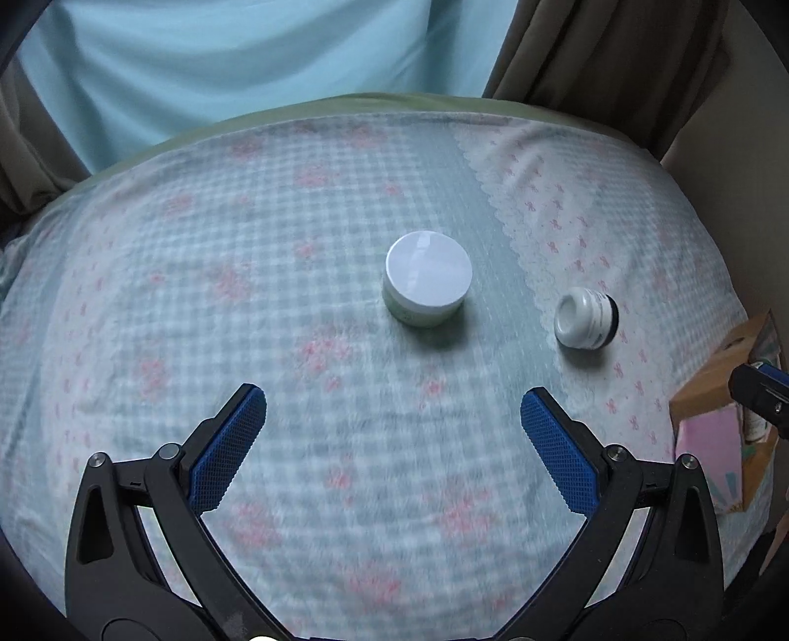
The estimated width of the white-lidded jar near (427, 279) is 65 mm.
The bed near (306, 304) is at a depth of 250 mm.
Seen from the camera, the smaller black-capped jar near (586, 319) lies at a depth of 216 mm.
distance from the smaller black-capped jar near (586, 319) to the white-lidded jar near (427, 279) is roughly 138 mm
